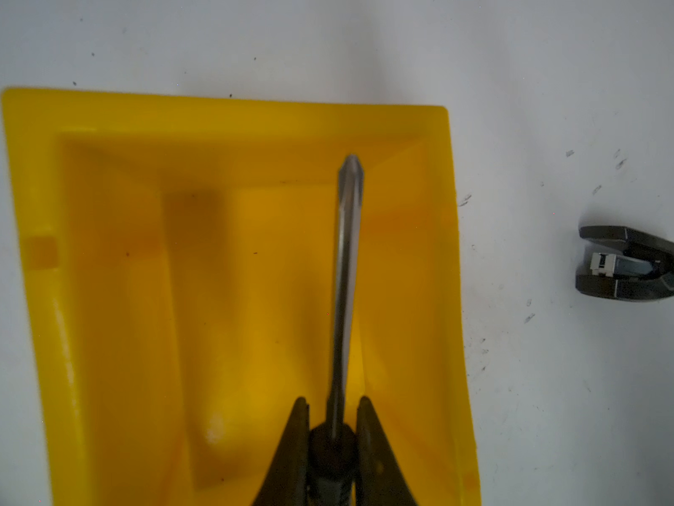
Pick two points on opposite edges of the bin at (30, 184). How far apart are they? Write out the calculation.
Real size ~ 12.0 cm
Edge pixels: (26, 297), (460, 297)
Size in the image = 460 - 26 = 434 px
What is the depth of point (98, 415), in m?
0.074
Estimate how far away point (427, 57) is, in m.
0.186
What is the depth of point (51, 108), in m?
0.065
